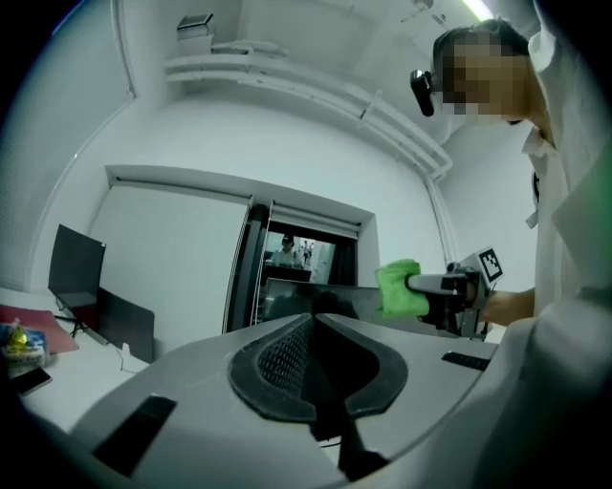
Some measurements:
The surface at (236, 188) and the surface at (307, 218): which one is nearer to the camera? Answer: The surface at (236, 188).
Please give distance of the surface at (307, 218) from the surface at (356, 265). Report lengths in centimetres. Answer: Approximately 52.0 cm.
Which is at less depth: the surface at (356, 265) or the surface at (374, 305)? Answer: The surface at (374, 305).
Which is farther away in this picture, the surface at (192, 134) or the surface at (375, 136)? Answer: The surface at (375, 136).
The surface at (420, 207) — depth in centimetres? Answer: Approximately 132.6 cm.
